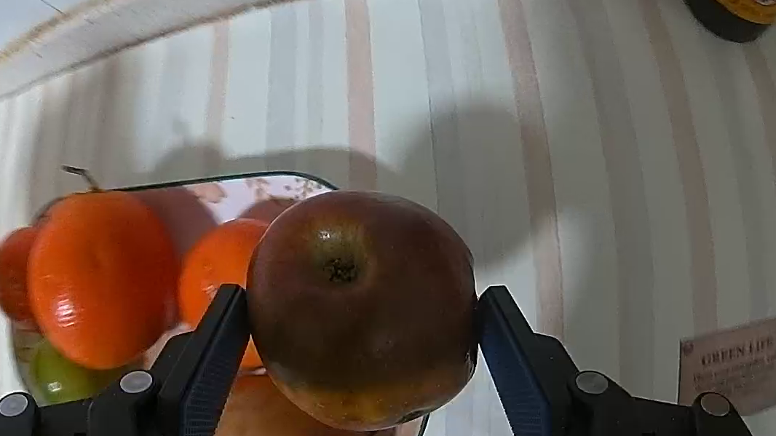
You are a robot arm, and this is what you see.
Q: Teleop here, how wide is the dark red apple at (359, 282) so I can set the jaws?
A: 2.1 inches
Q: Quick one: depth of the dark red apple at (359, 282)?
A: 3.8 inches
